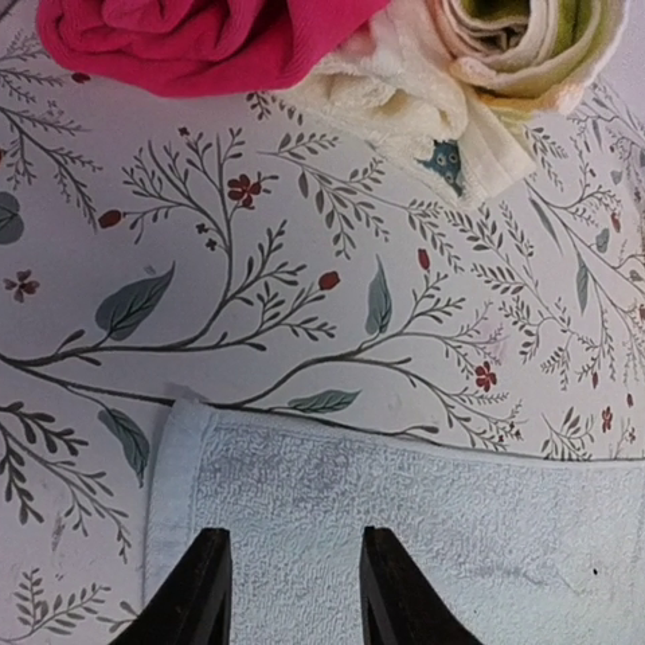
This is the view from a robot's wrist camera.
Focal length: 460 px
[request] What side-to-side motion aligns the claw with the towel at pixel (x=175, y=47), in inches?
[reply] Something like 1.8 in to the left.
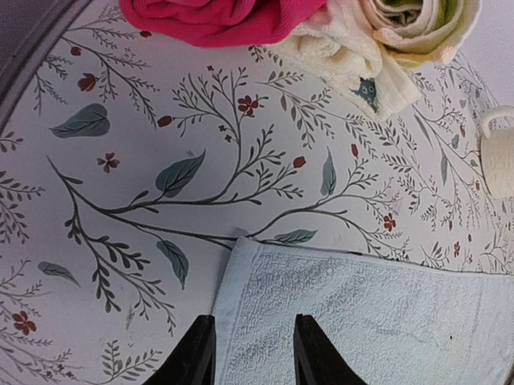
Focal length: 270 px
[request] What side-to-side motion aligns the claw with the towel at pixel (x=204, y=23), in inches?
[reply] Something like 1.2 in to the left.
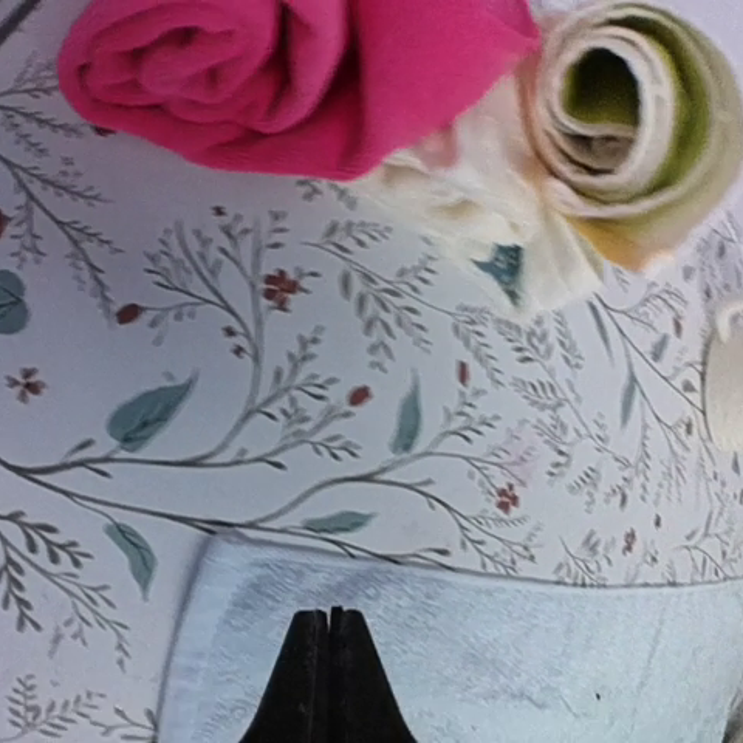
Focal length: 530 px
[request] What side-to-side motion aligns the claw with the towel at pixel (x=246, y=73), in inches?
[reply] Something like 0.8 in to the left.
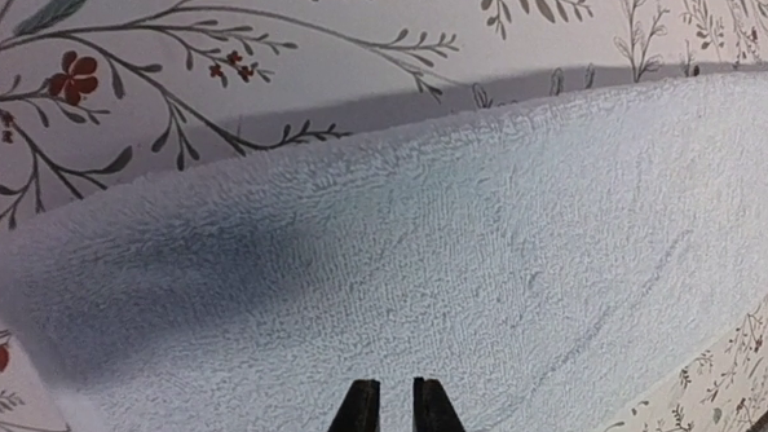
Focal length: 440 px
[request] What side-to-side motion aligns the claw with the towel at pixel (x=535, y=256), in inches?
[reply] Something like 2.0 in to the right.
